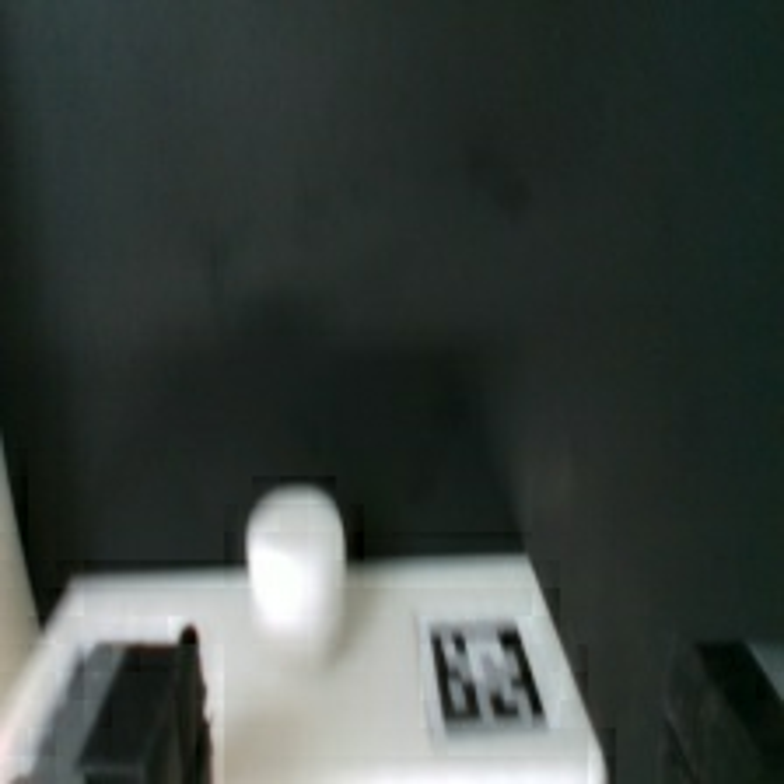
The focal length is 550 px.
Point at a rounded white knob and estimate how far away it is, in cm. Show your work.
Location: (295, 544)
Opposite edges: (250, 575), (341, 575)
Apparent size = 341 - 250 = 91 px
Physical size ≈ 1.8 cm
Distance from the camera = focal length · physical size / apparent size = 550 · 1.8 / 91 = 10.9 cm
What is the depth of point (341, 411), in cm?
13.0
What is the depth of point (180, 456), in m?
0.129
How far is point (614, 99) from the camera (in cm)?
12.2
